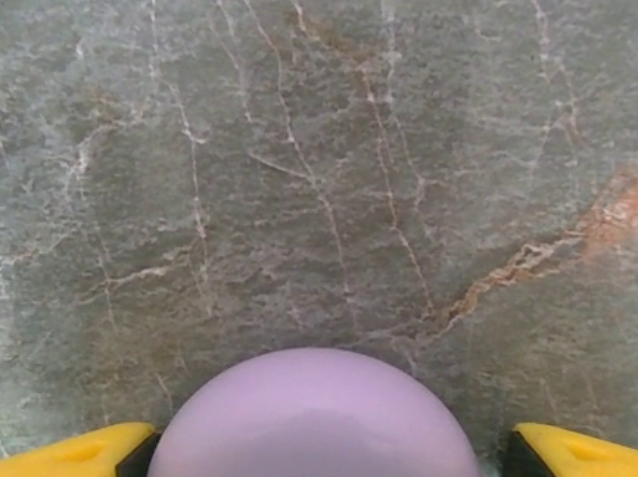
- Estimate depth: the spot at x=12, y=69. Use cm.
- 8.3 centimetres.
- what depth is the lilac case seen at x=314, y=449 at
Use cm.
- 7.6 centimetres.
- i need the depth for the spot at x=202, y=337
Use cm.
- 9.1 centimetres.
- What's the straight distance from the lilac case seen at x=314, y=449 over to the spot at x=615, y=379? Use cm.
- 4.8 centimetres.
- Distance of the spot at x=0, y=106 relative to the spot at x=556, y=33? Use cm.
- 7.9 centimetres.
- Report the point-to-point distance between the spot at x=202, y=337 and the spot at x=407, y=367. Use cm.
- 3.2 centimetres.
- distance from camera to the spot at x=407, y=367? Use cm.
- 9.0 centimetres.
